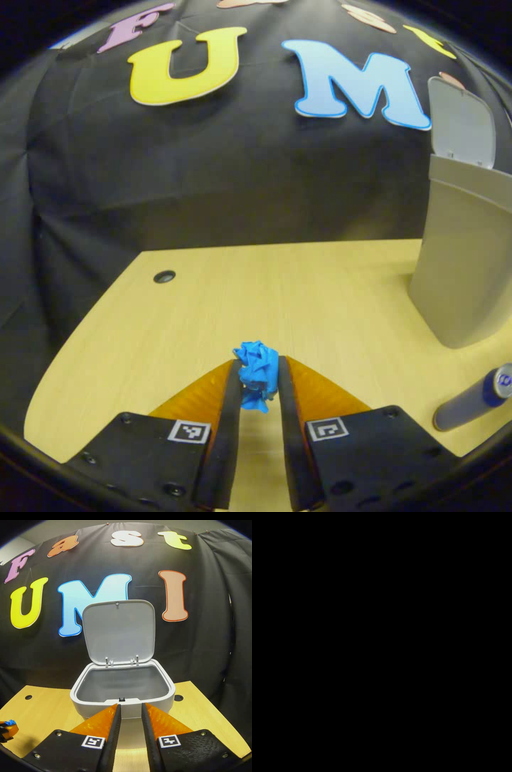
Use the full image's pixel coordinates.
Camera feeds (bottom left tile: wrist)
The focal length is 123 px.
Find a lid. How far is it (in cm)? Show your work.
Location: (118, 632)
Edge pixels: (84, 635), (155, 629)
Apparent size = √((155 - 84)² + (635 - 629)²) = 71 px
True size ≈ 19.2 cm
Depth = focal length × true size / apparent size = 123 × 19.2 / 71 = 33.3 cm
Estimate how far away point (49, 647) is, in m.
0.523
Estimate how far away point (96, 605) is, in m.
0.278
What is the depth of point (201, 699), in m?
0.492
